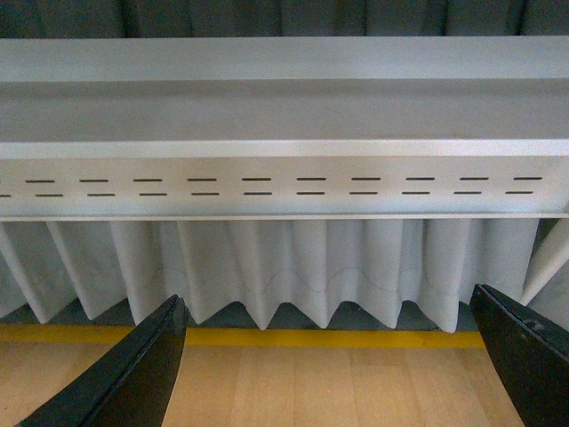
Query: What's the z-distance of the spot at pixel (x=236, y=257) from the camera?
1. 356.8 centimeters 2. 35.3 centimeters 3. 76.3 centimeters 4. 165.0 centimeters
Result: 3. 76.3 centimeters
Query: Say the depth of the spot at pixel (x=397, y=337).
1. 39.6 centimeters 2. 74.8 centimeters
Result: 2. 74.8 centimeters
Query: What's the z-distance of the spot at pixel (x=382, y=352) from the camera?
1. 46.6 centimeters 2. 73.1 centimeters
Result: 2. 73.1 centimeters
